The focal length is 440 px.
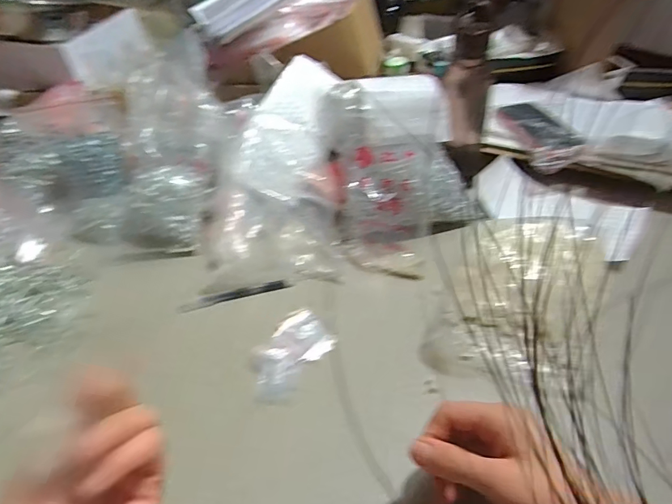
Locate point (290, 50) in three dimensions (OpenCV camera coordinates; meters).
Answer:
(-0.074, -0.329, 0.714)

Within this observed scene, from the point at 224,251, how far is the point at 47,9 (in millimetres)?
626

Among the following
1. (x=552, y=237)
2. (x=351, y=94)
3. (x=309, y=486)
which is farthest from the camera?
(x=351, y=94)

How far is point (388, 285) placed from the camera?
53.6 centimetres

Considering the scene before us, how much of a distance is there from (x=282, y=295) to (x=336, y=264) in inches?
3.21

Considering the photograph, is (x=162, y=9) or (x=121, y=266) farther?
(x=162, y=9)

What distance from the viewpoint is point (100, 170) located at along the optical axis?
0.688 metres

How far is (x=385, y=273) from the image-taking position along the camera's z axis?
1.828 ft

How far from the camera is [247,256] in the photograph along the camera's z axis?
0.576m

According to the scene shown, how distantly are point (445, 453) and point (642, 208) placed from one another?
1.559ft

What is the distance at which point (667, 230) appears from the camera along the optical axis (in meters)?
0.556

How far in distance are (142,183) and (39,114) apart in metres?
0.272

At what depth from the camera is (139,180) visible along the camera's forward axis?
63.9 cm

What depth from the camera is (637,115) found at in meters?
0.648

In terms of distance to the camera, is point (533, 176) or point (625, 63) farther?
point (625, 63)

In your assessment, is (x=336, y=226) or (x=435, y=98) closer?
(x=435, y=98)

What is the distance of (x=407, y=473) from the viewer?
361mm

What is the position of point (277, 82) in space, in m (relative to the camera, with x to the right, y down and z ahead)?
(-0.090, -0.262, 0.679)

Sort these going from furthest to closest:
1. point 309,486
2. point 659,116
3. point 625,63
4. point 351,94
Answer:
1. point 625,63
2. point 659,116
3. point 351,94
4. point 309,486

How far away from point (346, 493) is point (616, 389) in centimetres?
32.5

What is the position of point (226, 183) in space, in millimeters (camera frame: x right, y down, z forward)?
(-157, -99, 630)

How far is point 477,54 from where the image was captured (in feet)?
1.882

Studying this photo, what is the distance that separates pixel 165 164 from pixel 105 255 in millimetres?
159
